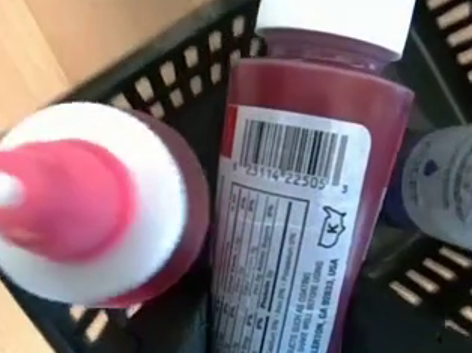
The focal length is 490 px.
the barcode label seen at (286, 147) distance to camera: 3 in
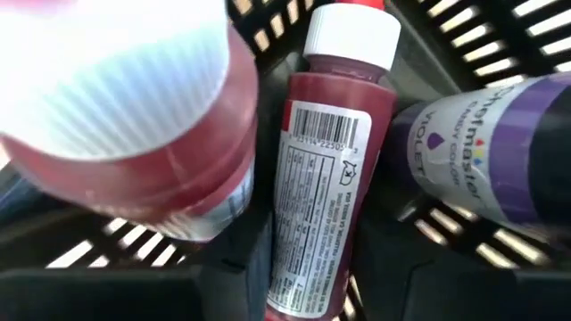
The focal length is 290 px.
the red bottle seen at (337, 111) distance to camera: 3 in
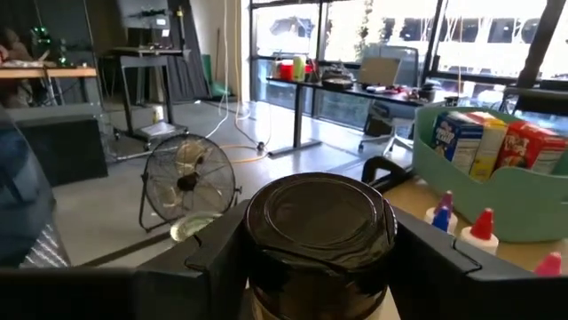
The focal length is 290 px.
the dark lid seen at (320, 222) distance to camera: 3 in
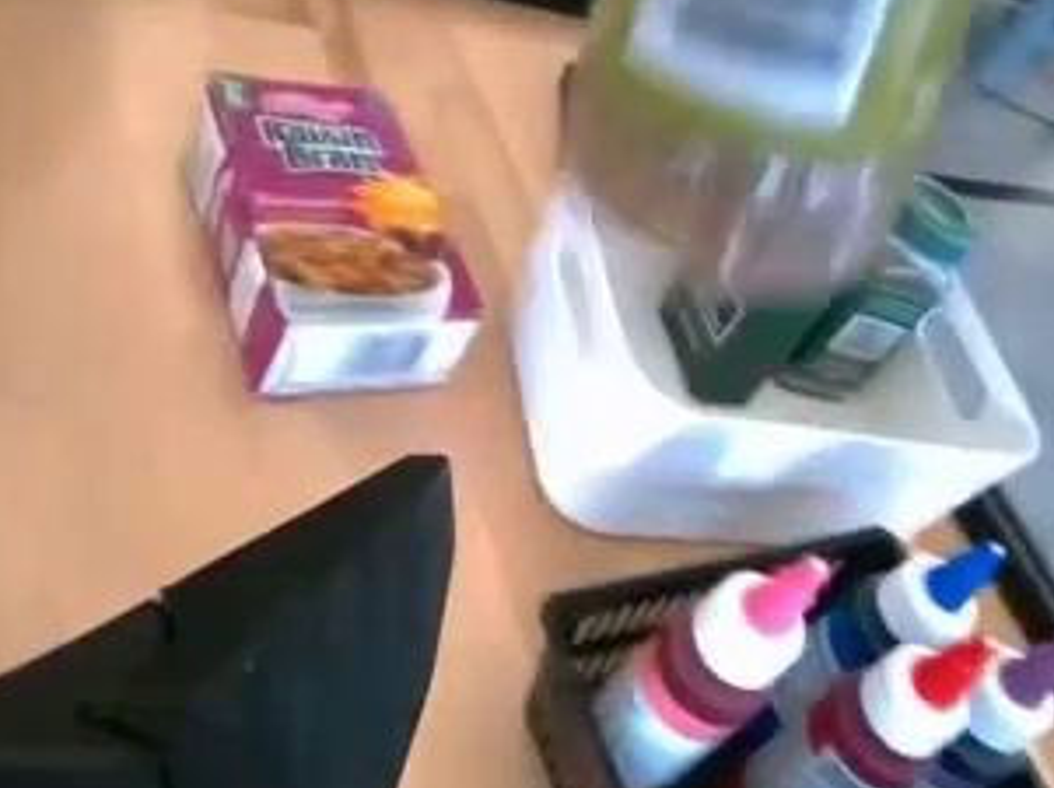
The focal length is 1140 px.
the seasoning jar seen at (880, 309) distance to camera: 19 in
